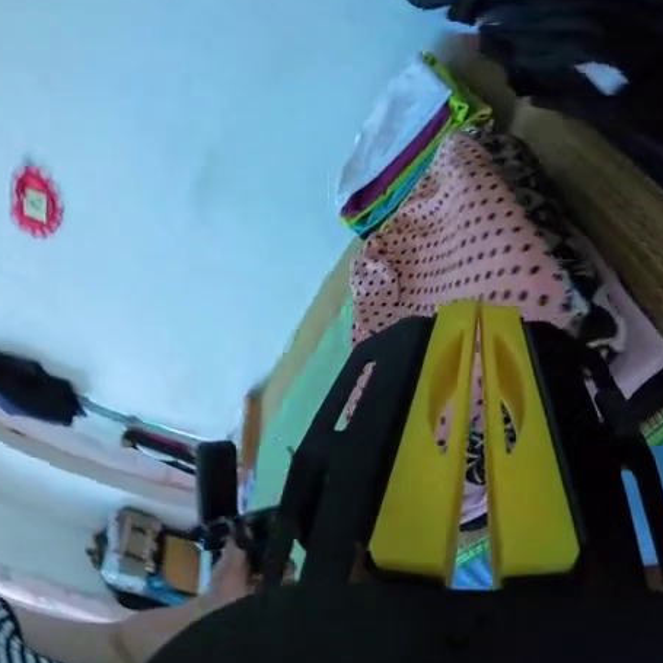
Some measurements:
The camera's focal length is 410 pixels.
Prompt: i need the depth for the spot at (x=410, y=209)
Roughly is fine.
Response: About 62 cm from the camera.

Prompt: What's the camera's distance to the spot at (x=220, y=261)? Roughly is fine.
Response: Somewhere near 171 cm.

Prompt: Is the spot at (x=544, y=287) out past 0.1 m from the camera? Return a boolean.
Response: true

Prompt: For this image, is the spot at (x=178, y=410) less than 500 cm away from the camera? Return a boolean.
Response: true

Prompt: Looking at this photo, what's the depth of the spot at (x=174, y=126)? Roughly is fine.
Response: It's roughly 131 cm from the lens.

